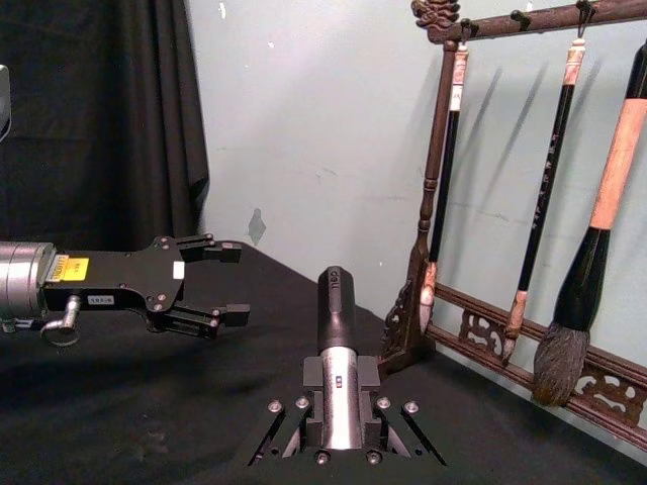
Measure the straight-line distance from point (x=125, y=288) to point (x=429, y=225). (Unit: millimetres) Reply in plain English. I get 267 mm.
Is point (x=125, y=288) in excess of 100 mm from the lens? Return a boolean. true
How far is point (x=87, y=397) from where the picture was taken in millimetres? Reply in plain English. Roughly 364 mm from the viewpoint.
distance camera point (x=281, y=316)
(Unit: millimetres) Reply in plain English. About 530 mm from the camera.
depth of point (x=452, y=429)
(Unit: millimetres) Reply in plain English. I'd say 348 mm.
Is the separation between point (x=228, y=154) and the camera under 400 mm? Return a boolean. false
